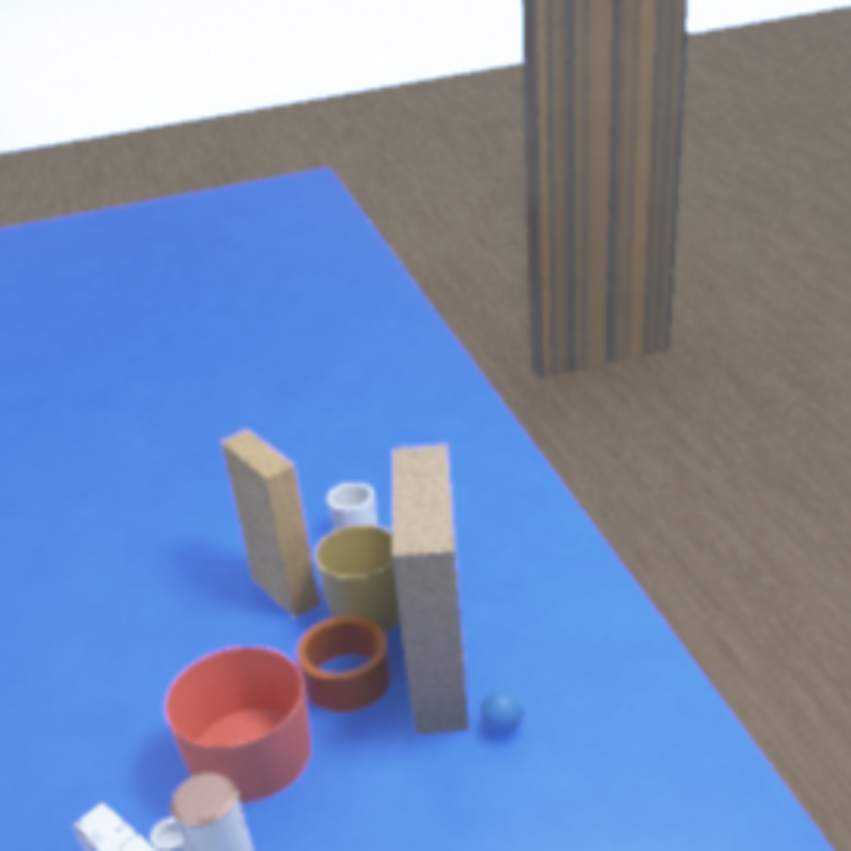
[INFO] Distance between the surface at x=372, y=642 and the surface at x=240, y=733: 17 cm
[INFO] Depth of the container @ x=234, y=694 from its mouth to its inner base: 8 cm
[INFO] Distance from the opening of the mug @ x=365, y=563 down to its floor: 9 cm
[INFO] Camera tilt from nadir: 59°
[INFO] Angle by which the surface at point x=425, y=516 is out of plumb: 90°
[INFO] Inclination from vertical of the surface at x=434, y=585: 0°
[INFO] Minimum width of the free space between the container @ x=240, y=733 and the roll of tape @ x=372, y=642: 2 cm
